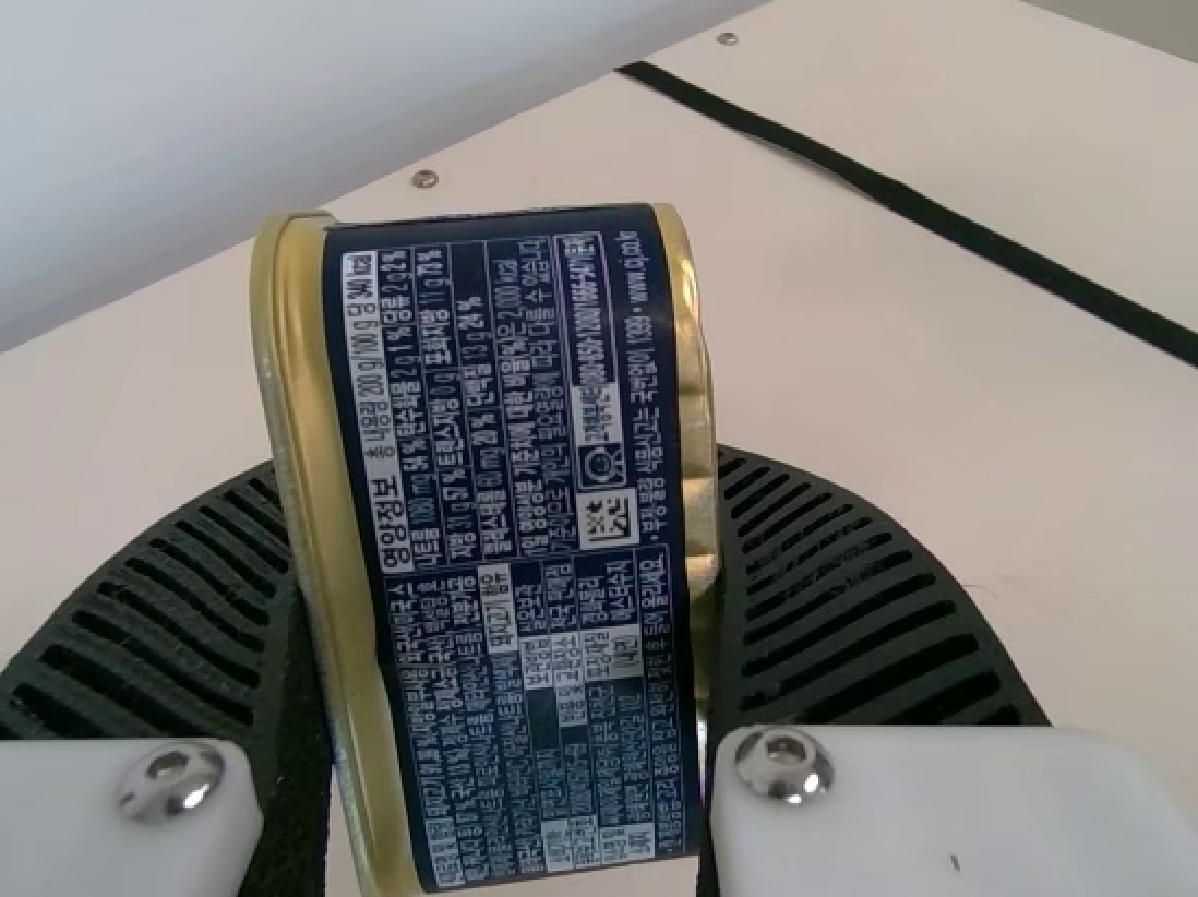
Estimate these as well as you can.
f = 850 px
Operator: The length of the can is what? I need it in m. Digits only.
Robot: 0.080
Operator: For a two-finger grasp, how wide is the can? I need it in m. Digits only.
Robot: 0.048
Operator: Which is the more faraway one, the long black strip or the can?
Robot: long black strip
